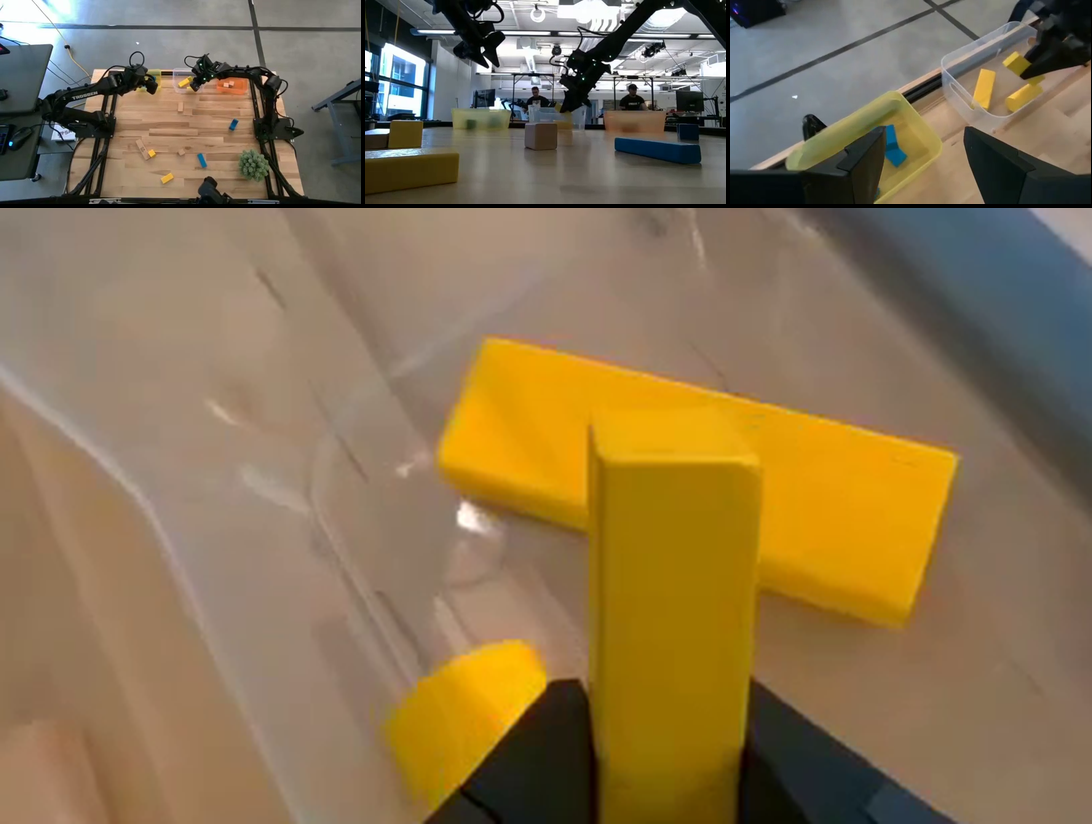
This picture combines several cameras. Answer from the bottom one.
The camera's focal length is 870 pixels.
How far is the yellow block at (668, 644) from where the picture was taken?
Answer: 7.8 centimeters
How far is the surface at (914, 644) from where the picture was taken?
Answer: 15.6 centimeters
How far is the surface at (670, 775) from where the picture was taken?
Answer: 8.1 centimeters
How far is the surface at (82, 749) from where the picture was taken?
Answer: 18.7 centimeters
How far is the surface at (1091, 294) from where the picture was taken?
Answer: 14.9 centimeters
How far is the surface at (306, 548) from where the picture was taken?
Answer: 19.5 centimeters
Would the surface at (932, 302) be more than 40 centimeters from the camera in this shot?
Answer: No
